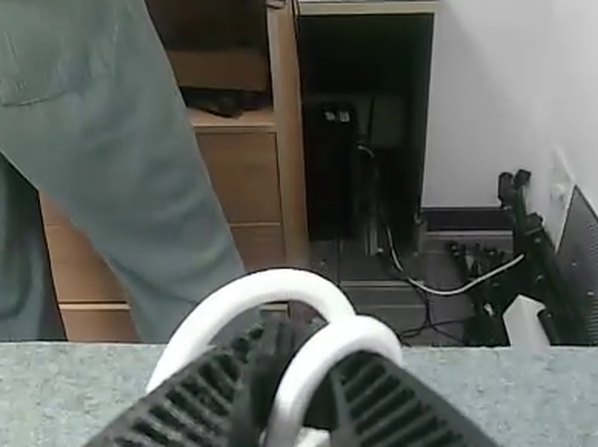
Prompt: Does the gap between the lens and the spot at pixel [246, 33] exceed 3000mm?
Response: Nope.

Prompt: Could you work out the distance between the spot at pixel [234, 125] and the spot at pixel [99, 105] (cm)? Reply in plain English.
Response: distance from the spot at pixel [234, 125] to the spot at pixel [99, 105] is roughly 37.0cm

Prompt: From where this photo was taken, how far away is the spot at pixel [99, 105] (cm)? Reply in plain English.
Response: The spot at pixel [99, 105] appears at a camera distance of 70.3cm.

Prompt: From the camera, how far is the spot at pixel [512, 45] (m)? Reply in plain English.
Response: The estimated depth of the spot at pixel [512, 45] from the camera is 1.418m.

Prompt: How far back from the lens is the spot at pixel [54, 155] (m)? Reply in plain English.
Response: The depth of the spot at pixel [54, 155] is 0.725m.

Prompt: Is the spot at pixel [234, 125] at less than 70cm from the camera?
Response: Nope.

